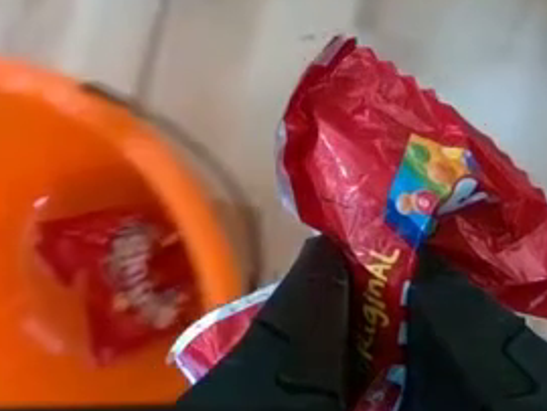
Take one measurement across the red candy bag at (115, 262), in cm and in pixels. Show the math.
True size ≈ 6.6 cm
Edge pixels: (94, 213), (150, 343)
Apparent size = √((150 - 94)² + (343 - 213)²) = 142 px
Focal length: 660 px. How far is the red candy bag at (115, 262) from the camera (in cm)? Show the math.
Distance from the camera = focal length · true size / apparent size = 660 · 6.6 / 142 = 30.7 cm
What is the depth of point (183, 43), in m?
0.321
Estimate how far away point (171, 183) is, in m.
0.188
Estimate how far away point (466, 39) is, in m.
0.318
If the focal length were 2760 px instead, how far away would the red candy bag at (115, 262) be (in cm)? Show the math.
Distance from the camera = focal length · true size / apparent size = 2760 · 6.6 / 142 = 128.3 cm
